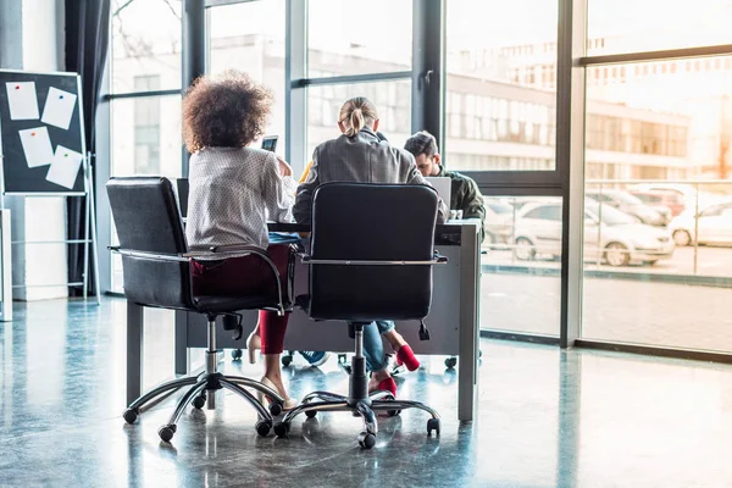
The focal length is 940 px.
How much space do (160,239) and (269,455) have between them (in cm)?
84

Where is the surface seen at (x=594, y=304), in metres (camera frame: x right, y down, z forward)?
(1.36, 0.36, 5.56)

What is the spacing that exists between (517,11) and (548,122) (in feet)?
2.33

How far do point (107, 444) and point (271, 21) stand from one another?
4.17 meters

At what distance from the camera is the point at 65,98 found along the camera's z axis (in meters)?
7.10

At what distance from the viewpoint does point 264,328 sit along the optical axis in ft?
12.2

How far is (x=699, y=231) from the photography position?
5172 mm

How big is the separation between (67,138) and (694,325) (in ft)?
15.4

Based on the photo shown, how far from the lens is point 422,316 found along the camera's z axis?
3268 millimetres

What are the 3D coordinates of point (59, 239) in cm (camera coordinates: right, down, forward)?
(-246, -3, 750)

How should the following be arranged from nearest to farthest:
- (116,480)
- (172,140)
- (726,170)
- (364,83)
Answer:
(116,480) < (726,170) < (364,83) < (172,140)

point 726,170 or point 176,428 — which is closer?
point 176,428

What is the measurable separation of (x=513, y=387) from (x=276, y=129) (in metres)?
3.07

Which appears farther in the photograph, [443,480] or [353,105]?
[353,105]

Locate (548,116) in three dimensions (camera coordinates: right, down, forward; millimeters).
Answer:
(1085, -758, 5566)

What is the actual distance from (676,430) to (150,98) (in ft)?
17.4

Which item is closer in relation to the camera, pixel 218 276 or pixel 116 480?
pixel 116 480

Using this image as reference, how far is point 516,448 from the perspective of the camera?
325 cm

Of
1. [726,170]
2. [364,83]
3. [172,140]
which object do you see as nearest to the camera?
[726,170]

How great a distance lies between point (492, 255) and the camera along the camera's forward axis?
5926 mm

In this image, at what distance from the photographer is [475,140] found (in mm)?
5875

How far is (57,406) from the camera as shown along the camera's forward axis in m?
3.83

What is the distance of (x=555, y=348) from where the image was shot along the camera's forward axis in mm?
5426
